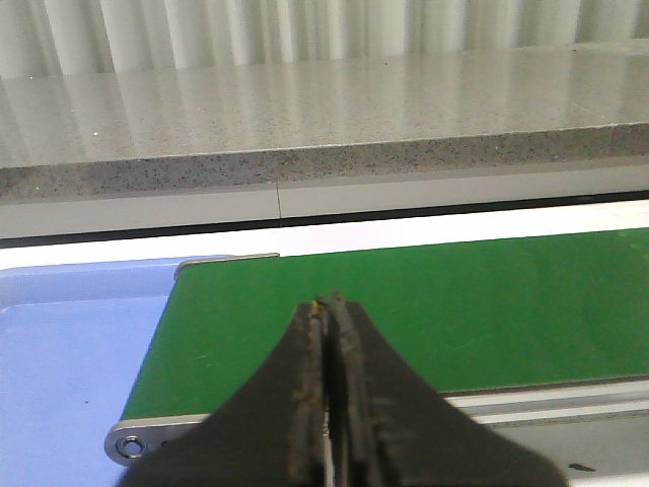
the pale blue tray located at column 61, row 345 depth value	40.0cm
point column 420, row 362 depth value	27.4cm
point column 124, row 274 depth value	45.0cm
point column 170, row 281 depth value	45.4cm
